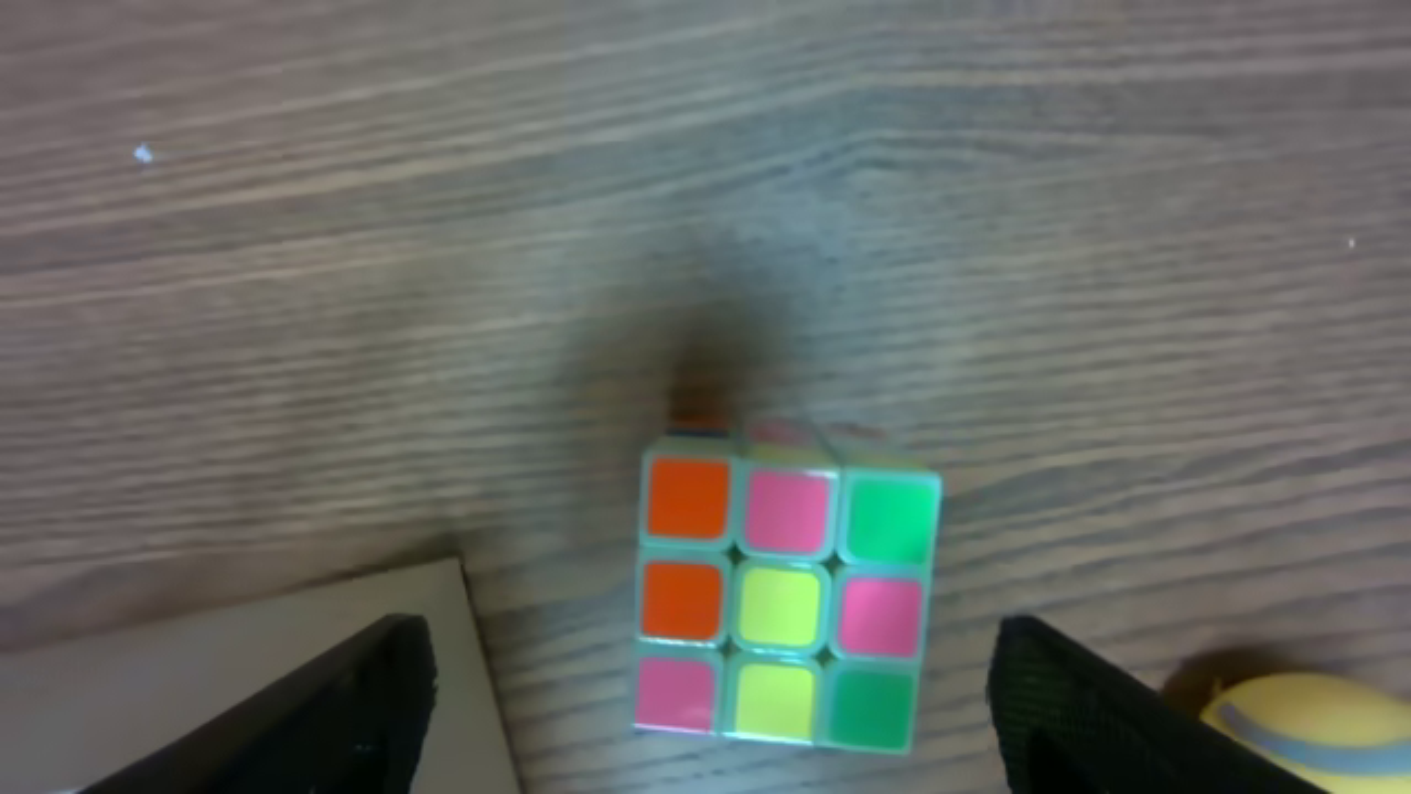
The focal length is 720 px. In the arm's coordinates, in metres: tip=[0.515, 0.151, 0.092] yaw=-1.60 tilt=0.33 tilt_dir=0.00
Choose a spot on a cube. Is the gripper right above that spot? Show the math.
Cube: at (777, 607)
Where the gripper would land: (701, 559)
Offset right in the picture ≈ 0.014 m
Offset up in the picture ≈ -0.010 m
Picture right, in the arm's axes = (cos(yaw), sin(yaw)) = (cos(-1.60), sin(-1.60)) = (-0.029, -1.000)
Picture up, in the arm's axes = (-sin(yaw), cos(yaw)) = (1.000, -0.029)
Move = offset right * picture right + offset up * picture up = 0.014 * (-0.029, -1.000) + (-0.010) * (1.000, -0.029) = (-0.010, -0.014) m
New position = tip + move = (0.515, 0.151) + (-0.010, -0.014) = (0.505, 0.137) m
Distance to move = sqrt((-0.010)^2 + (-0.014)^2) = 0.017 m
Lined up (within 0.02 m)? 0.017 < 0.02, so yes
